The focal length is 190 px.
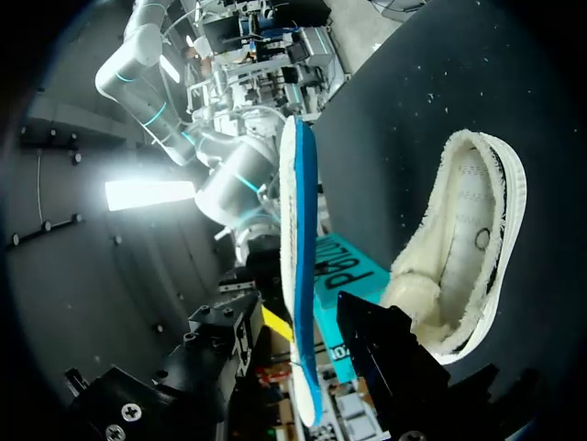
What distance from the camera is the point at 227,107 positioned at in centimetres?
142.9

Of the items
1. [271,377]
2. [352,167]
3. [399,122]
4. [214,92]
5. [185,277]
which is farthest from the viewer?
[185,277]

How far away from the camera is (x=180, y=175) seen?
410.7cm

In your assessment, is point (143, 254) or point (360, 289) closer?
point (360, 289)

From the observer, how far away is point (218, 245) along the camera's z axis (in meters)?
5.955

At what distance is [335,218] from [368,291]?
35.6cm

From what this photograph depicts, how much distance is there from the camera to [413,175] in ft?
0.724

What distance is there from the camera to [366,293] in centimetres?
32.6

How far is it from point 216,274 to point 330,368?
4537mm

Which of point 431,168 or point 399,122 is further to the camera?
point 399,122

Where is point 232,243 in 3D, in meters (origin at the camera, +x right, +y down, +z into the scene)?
(-2.332, 0.513, 6.194)

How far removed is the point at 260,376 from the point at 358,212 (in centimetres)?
256.7

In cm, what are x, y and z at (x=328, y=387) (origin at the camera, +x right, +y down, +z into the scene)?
(30.2, 181.6, 164.1)

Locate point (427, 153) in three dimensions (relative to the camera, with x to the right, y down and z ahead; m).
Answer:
(0.146, -0.086, 0.179)

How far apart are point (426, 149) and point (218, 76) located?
1.929 m

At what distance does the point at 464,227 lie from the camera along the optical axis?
0.465ft

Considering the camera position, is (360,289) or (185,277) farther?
(185,277)

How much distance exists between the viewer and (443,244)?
15.5cm

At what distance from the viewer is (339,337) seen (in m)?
0.332

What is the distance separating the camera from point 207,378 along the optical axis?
0.157 ft

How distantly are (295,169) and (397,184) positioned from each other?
239 millimetres

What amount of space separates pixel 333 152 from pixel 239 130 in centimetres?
186.6

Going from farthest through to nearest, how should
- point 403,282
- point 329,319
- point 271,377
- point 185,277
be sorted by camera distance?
1. point 185,277
2. point 271,377
3. point 329,319
4. point 403,282
